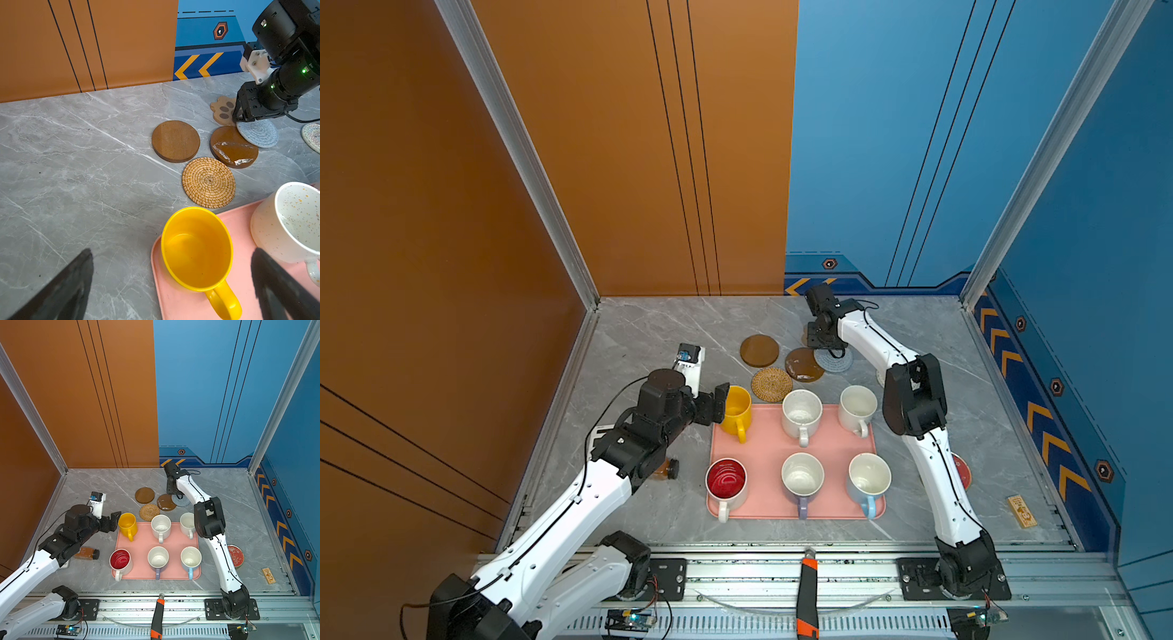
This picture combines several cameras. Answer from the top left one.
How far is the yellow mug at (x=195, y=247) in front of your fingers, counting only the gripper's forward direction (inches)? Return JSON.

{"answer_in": 5.1}

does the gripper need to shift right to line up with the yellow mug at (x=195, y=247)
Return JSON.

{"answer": true}

